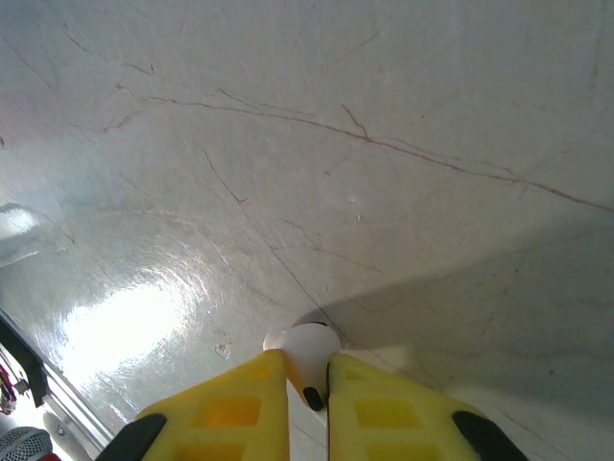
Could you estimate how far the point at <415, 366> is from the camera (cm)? I'd estimate 8.7 centimetres.
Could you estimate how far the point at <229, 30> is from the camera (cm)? I'd estimate 7.9 centimetres.
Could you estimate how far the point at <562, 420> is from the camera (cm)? I'd estimate 7.2 centimetres.
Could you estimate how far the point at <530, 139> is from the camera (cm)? I'd estimate 5.7 centimetres.
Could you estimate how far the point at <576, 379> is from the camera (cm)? I'd estimate 6.8 centimetres.
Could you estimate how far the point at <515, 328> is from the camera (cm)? I'd estimate 7.0 centimetres.
